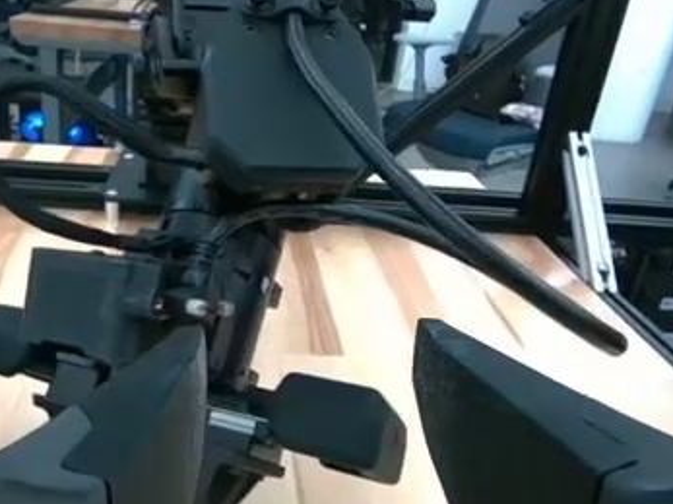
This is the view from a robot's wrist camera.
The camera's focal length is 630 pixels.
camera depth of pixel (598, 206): 59 cm
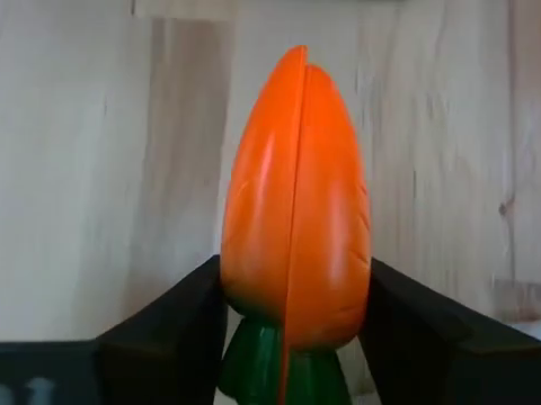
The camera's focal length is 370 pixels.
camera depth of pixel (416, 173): 13 cm
